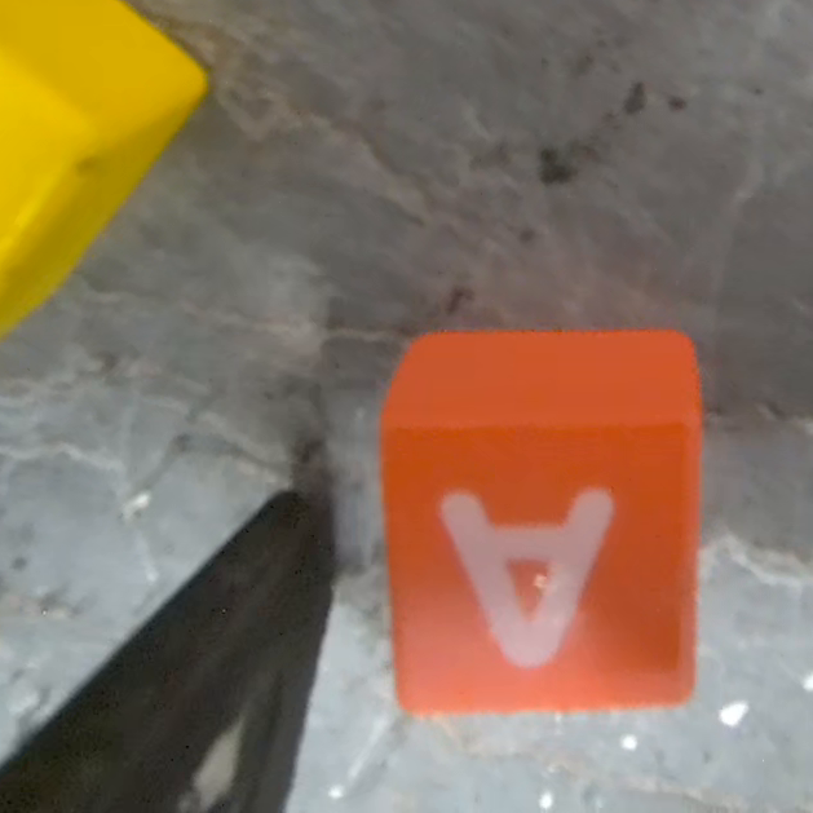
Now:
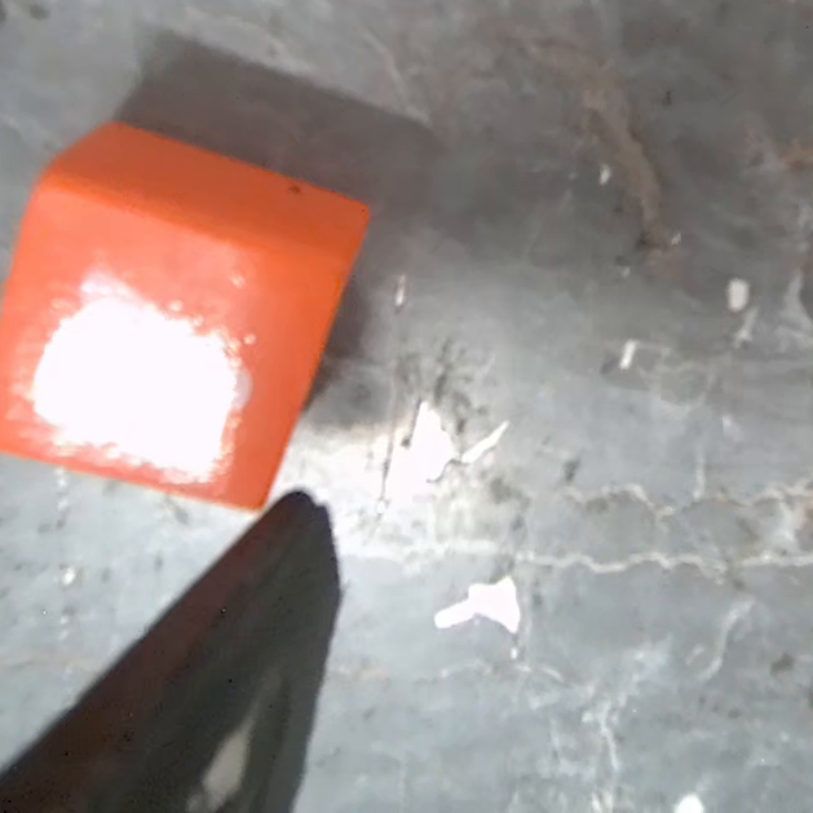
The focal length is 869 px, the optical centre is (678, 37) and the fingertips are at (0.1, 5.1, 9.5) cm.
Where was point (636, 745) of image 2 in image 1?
out of view
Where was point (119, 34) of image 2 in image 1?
[749, 134]
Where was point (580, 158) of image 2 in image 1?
out of view
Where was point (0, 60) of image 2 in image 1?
[628, 148]
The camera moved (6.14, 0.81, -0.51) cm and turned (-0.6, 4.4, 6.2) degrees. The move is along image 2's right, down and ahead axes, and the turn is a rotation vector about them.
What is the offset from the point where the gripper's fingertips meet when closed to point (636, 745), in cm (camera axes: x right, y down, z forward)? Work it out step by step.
Match in image 1: out of view, so can't triangulate
Depth by eye ≈ 12.3 cm
Right of the camera ≈ -0.6 cm
Down from the camera ≈ 9.4 cm
From the fingertips = (right, down, depth) - fingertips = (-0.6, 9.4, 12.3) - (0.1, 5.1, 9.5) = (-0.7, 4.3, 2.8) cm
Would closing now pinch that exact spot? no
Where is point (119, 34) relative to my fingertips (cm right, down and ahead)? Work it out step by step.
Match in image 1: (749, 134)
Lens distortion: small
Corrected for the turn = (749, 134) rotated by (0.6, -4.4, -6.2) degrees = (692, 120)
Parallax in x = 692 - 119 = 573 px
Pixels from centre = 692 - 678 = 14 px
Depth = (focal length · move right - pixels from centre · move ahead) / parallax = (869 · 6.14 - 14 · (-0.51)) / 573 = (5335.66 - (-7.14)) / 573 = 5342.8 / 573 = 9.3 cm
Right of the camera = (x - centre x) · depth / focal length = (119 - 678) · 9.3 / 869 = -6.0 cm
Down from the camera = (y - centre y) · depth / focal length = (34 - 37) · 9.3 / 869 = 0.0 cm
From the fingertips = (right, down, depth) - fingertips = (-6.0, 0.0, 9.3) - (0.1, 5.1, 9.5) = (-6.1, -5.1, -0.2) cm
Would closing now pinch that exact spot? no
